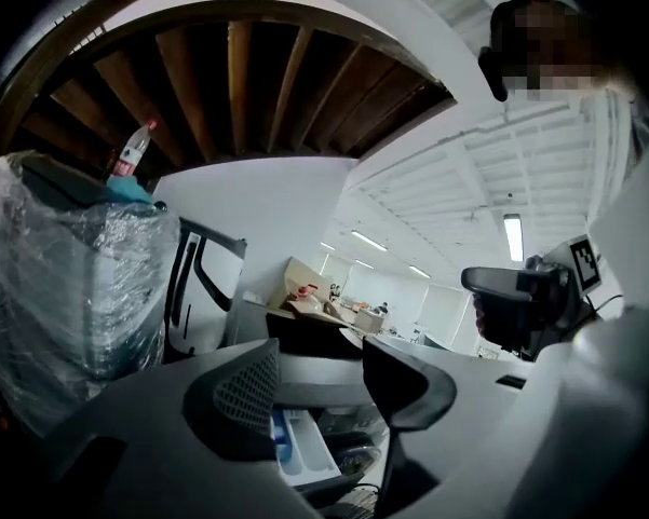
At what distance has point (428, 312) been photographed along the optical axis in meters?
5.391

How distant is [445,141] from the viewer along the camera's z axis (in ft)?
3.173

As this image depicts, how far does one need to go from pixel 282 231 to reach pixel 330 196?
2.206 ft

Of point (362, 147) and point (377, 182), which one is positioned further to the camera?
point (377, 182)

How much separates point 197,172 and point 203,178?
9.4 centimetres

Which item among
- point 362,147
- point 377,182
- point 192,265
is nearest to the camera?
point 192,265

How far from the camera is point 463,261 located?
132.32 inches

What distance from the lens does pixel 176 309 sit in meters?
0.755

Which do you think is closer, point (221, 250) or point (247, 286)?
point (221, 250)

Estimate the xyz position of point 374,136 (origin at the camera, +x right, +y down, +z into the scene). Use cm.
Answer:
(52.3, -129.2, 142.7)

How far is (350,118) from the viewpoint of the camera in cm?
113.6

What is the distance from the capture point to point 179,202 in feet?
3.742

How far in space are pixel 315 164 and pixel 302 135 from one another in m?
0.434

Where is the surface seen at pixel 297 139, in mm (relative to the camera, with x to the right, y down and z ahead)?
(-238, -1068, 1242)

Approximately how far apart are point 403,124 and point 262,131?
48.28 inches

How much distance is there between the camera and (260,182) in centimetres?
141.0

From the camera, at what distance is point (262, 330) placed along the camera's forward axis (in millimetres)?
481
